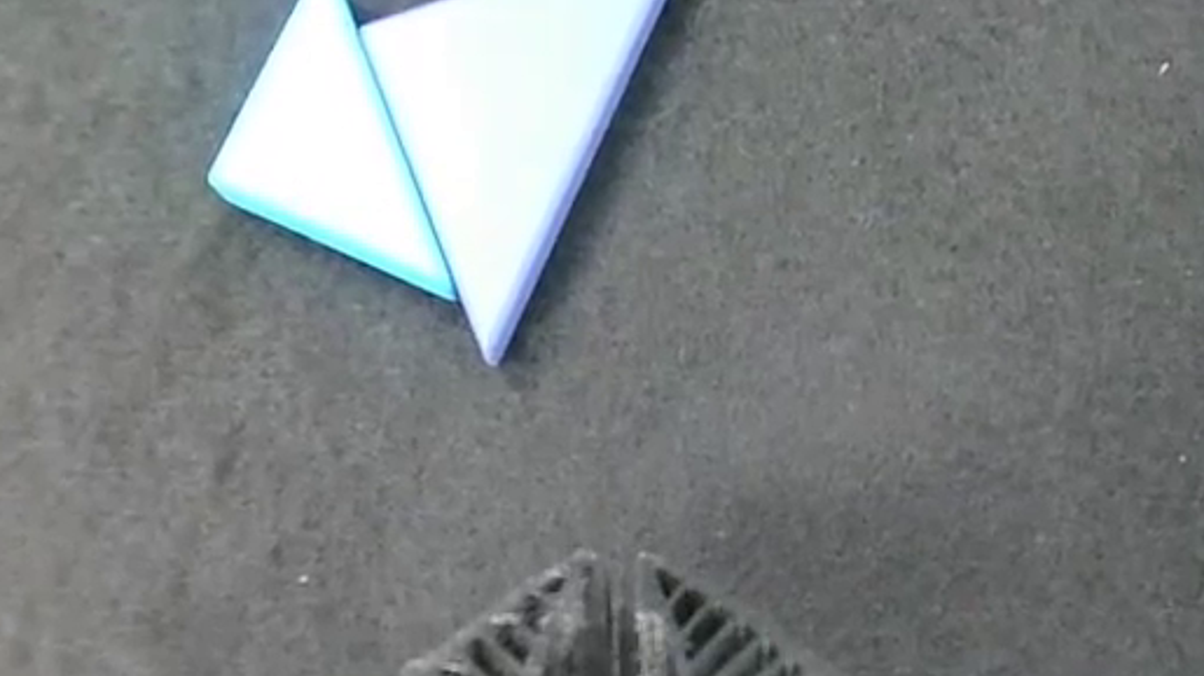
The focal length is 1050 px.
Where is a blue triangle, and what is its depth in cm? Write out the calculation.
Location: (321, 136)
Opposite edges: (217, 192), (393, 127)
Size in the image = √((393 − 217)² + (192 − 127)²) = 188 px
Real size ≈ 2.5 cm
Distance = focal length × real size / size in the image = 1050 × 2.5 / 188 = 14.0 cm
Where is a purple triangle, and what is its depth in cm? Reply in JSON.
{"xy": [529, 99], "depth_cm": 14.5}
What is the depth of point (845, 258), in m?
0.157
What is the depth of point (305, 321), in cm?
14.9
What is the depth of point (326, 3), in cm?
14.4
